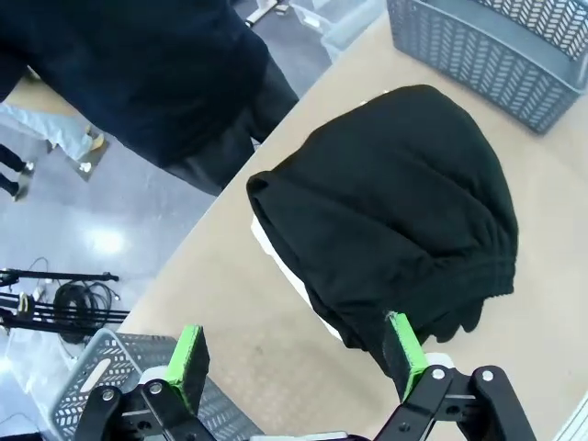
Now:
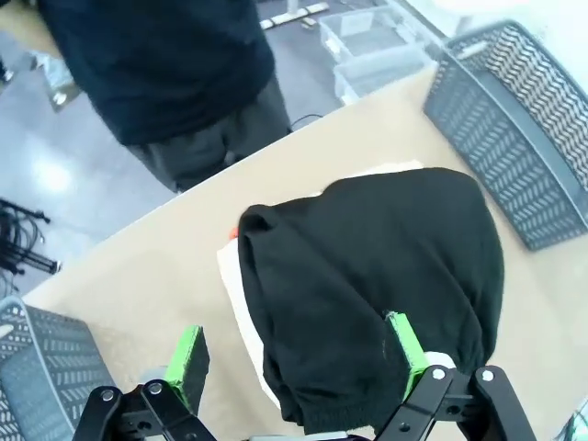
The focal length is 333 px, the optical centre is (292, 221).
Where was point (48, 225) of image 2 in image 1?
[118, 283]
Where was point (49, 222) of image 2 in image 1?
[118, 280]
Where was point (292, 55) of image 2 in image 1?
[278, 45]
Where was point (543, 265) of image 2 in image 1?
[559, 144]
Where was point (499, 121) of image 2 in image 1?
[457, 29]
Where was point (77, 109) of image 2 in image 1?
[105, 170]
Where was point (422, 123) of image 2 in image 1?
[399, 59]
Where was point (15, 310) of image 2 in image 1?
[107, 343]
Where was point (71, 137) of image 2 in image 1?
[109, 197]
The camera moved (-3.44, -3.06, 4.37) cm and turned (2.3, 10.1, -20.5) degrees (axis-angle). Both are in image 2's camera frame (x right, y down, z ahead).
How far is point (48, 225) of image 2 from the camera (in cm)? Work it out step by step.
Same point in image 1: (118, 283)
Lens distortion: too large to triangulate
Estimated depth ~ 130.5 cm
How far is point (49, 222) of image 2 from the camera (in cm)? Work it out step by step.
Same point in image 1: (118, 280)
Lens distortion: too large to triangulate
Estimated depth ~ 130.6 cm
